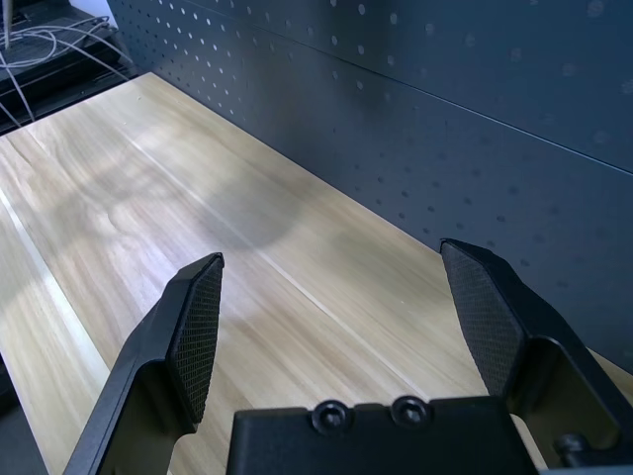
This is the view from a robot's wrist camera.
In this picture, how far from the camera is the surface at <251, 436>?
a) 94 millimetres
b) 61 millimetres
b
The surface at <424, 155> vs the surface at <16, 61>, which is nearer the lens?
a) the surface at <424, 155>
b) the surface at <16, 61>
a
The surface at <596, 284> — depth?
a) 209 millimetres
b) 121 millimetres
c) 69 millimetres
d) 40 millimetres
a
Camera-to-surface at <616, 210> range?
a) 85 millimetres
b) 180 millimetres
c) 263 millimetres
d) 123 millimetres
b
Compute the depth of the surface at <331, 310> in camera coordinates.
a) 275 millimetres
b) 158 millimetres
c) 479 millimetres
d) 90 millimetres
a
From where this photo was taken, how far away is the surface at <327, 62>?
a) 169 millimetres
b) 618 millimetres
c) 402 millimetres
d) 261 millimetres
d
